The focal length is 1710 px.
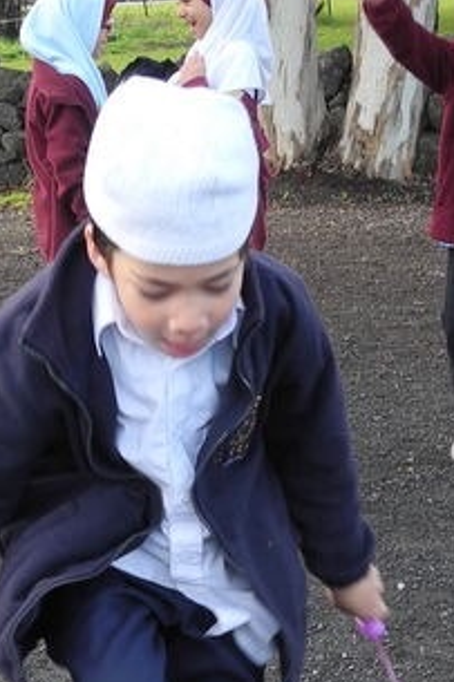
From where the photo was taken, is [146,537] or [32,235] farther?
[32,235]

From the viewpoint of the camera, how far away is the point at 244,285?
285 cm

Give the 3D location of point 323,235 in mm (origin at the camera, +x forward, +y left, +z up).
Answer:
(13735, -769, 835)

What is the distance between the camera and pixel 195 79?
7241 mm

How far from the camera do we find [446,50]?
7.01m

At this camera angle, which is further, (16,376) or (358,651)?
(358,651)

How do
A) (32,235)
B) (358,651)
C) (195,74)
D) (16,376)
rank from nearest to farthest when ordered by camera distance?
(16,376) < (358,651) < (195,74) < (32,235)

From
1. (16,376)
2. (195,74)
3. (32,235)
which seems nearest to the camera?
(16,376)

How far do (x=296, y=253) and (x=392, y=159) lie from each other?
3.79 metres

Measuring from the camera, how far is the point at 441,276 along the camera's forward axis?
1200 cm

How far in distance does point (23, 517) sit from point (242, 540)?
38cm

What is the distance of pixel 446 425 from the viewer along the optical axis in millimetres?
8099

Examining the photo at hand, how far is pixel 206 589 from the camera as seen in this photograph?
9.55ft

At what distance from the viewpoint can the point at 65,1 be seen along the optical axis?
7.61 m

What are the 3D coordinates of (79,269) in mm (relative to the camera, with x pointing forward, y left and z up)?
(2854, 245, 118)

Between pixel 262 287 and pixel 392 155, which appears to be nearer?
pixel 262 287

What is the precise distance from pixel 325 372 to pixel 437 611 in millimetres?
2935

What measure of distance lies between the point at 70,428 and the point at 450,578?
3469 mm

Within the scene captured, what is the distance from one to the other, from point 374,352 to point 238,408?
6839 millimetres

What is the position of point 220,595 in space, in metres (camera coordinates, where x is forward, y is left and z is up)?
(2.93, 0.01, -0.44)

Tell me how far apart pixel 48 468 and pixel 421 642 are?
282 cm

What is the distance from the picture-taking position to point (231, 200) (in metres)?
2.61

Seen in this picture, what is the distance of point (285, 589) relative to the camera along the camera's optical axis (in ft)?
9.64
